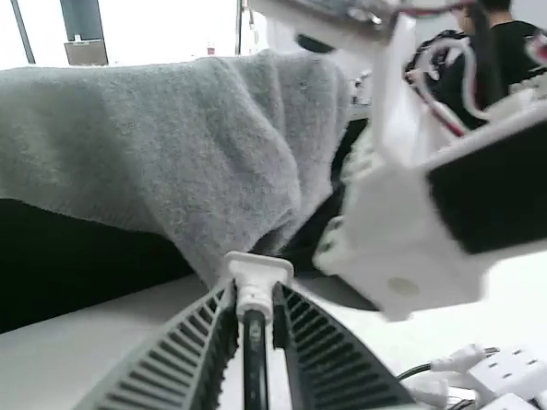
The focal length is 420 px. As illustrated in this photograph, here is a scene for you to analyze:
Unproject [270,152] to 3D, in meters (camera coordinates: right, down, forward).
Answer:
(-0.002, -0.045, 0.359)

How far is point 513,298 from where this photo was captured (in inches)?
13.83

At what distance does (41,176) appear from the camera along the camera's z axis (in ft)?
1.150

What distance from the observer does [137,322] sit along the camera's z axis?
0.343 meters

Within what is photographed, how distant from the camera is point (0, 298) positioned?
1.285ft

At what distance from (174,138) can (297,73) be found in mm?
137

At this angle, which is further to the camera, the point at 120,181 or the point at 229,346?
the point at 120,181

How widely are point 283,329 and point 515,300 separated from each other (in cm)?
31.0

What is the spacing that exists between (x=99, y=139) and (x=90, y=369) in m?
0.175

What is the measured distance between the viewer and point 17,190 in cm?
34.9

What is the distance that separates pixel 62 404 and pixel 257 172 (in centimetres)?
22.0

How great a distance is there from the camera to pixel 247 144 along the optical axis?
1.156 feet

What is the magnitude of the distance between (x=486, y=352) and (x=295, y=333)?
0.233 m

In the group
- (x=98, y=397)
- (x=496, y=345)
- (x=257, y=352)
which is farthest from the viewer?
(x=496, y=345)

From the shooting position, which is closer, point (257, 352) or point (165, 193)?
point (257, 352)

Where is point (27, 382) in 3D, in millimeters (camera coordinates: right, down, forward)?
(-173, 125, 289)

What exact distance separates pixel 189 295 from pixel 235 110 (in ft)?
0.553

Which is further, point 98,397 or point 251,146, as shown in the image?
point 251,146

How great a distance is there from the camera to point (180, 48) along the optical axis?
2.580 meters

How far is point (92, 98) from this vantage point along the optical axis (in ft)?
1.062

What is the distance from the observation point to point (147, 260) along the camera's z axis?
1.413 ft

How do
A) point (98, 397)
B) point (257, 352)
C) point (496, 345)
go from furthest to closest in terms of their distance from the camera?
point (496, 345) → point (257, 352) → point (98, 397)

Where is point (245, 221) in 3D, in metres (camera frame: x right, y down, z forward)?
(-0.024, 0.014, 0.361)
